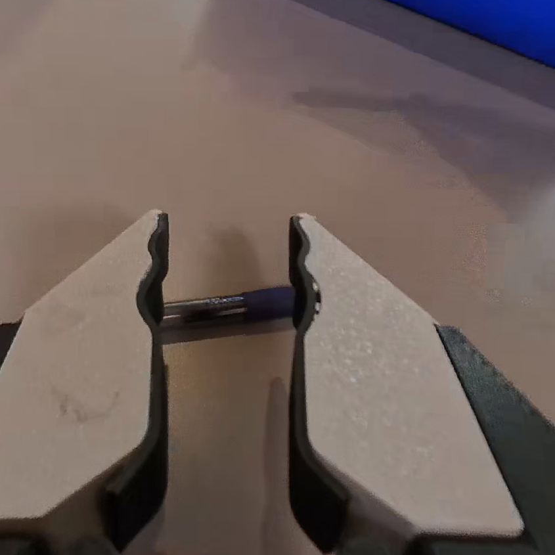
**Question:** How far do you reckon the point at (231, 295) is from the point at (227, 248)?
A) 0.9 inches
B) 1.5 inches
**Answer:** A

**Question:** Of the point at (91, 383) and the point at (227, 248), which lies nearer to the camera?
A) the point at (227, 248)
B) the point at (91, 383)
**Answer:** B

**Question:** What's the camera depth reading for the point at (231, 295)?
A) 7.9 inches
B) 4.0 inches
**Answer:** A

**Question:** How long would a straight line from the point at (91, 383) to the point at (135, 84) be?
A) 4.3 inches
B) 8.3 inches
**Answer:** B

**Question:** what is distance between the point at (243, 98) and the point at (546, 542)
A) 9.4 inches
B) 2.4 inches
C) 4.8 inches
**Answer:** A

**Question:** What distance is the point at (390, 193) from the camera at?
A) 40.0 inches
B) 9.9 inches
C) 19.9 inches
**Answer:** B

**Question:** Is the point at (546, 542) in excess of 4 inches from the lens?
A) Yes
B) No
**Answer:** B

